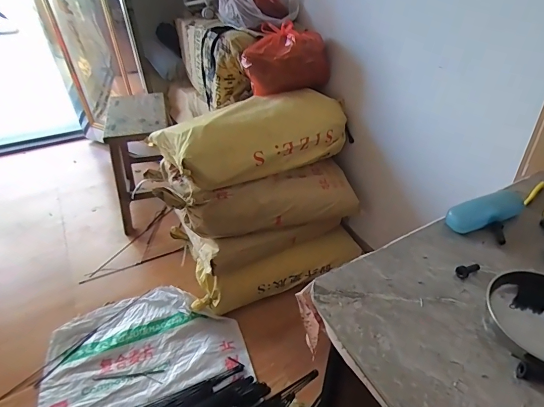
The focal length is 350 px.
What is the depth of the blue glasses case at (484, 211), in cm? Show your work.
Edges: (446, 224), (523, 198)
Actual size ≈ 13.7 cm
Apparent size = √((523 - 446)² + (224 - 198)²) = 81 px
Distance from the camera = focal length · actual size / apparent size = 350 · 13.7 / 81 = 59.2 cm
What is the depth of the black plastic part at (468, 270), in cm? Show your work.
Edges: (455, 271), (480, 268)
Actual size ≈ 3.7 cm
Apparent size = √((480 - 455)² + (271 - 268)²) = 25 px
Distance from the camera = focal length · actual size / apparent size = 350 · 3.7 / 25 = 51.8 cm
